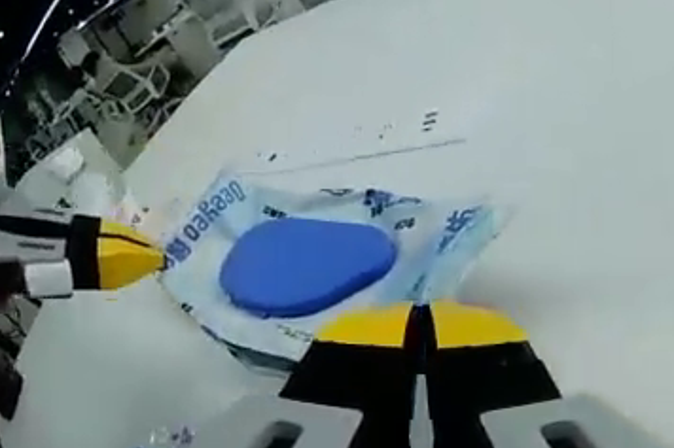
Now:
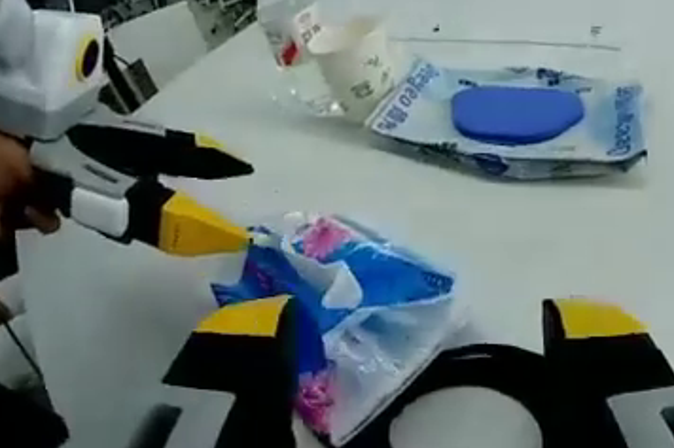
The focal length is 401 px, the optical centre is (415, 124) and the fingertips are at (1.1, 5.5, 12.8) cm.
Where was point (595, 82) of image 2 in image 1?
[422, 208]
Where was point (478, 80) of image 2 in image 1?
[287, 208]
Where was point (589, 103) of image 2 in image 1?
[407, 245]
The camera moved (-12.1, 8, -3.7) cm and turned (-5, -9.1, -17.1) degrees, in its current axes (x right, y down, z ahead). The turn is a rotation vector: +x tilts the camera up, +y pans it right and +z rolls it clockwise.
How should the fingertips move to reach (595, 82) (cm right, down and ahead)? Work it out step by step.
In image 1: (422, 208)
Lens distortion: too large to triangulate
Estimated depth: about 31.7 cm
Right of the camera: about 15.4 cm
Down from the camera: about -3.6 cm
Offset = (right, down, depth) - fingertips = (15.4, -3.6, 31.7) - (1.1, 5.5, 12.8) = (14.3, -9.1, 18.9) cm
Between the fingers? no
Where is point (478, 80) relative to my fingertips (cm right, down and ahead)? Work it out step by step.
In image 1: (287, 208)
Lens distortion: small
Without the rotation = (287, 208) rotated by (5, 9.1, 17.1) degrees = (342, 140)
Shift in x = 342 - 478 = -136 px
Pixels from centre = 342 - 415 = -73 px
Depth = (focal length * move right - pixels from centre * move ahead) / shift = (401 * (-12.1) - (-73) * (-3.7)) / (-136) = (-4852.1 - 270.1) / (-136) = -5122.2 / (-136) = 37.7 cm
Right of the camera = (x - centre x) * depth / focal length = (478 - 415) * 37.7 / 401 = 5.9 cm
Down from the camera = (y - centre y) * depth / focal length = (80 - 124) * 37.7 / 401 = -4.1 cm
Offset = (right, down, depth) - fingertips = (5.9, -4.1, 37.7) - (1.1, 5.5, 12.8) = (4.8, -9.6, 24.9) cm
Between the fingers? no
